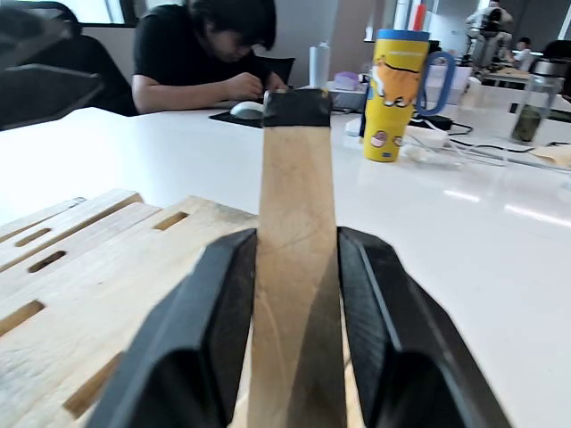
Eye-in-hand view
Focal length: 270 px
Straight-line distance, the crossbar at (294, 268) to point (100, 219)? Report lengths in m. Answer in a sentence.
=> They're about 0.270 meters apart.
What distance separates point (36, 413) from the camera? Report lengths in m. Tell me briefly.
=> Maybe 0.131 meters.
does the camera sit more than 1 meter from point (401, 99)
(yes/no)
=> no
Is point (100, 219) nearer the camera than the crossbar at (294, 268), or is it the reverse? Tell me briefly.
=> The crossbar at (294, 268), I think.
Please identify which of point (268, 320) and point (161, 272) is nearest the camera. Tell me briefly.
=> Should be point (268, 320).
